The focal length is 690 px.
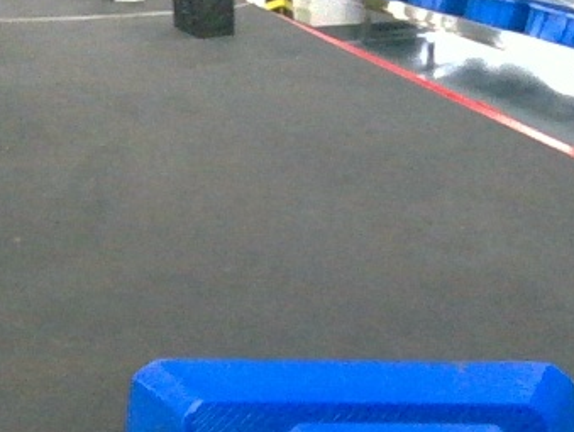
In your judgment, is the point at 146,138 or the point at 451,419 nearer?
the point at 451,419

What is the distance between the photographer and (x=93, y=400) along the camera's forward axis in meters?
0.40

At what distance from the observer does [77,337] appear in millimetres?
454

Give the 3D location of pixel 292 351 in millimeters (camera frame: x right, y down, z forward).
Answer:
(3, 91, 453)

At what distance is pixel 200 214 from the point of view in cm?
63.4

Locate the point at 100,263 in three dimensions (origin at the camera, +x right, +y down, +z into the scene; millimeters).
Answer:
(-150, 39, 546)

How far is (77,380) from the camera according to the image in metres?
0.42

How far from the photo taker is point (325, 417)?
6.4 centimetres

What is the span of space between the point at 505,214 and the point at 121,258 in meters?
0.36

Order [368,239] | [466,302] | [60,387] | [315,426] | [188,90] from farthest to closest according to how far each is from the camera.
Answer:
[188,90] → [368,239] → [466,302] → [60,387] → [315,426]

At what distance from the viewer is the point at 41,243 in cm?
57.3

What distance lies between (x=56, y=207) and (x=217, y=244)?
0.551 ft

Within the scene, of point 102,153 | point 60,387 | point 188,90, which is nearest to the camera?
point 60,387

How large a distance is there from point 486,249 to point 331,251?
0.445 ft

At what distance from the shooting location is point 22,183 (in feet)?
2.23

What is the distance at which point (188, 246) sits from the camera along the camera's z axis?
22.69 inches

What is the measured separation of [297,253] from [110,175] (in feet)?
0.80

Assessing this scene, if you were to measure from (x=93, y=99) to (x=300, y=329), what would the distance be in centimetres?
57.7

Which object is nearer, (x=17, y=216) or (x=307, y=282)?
(x=307, y=282)

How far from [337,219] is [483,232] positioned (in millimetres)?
132

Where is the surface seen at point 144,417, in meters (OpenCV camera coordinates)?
(-0.014, 0.020, 0.066)

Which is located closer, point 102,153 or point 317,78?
point 102,153

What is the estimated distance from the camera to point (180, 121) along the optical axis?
0.87m
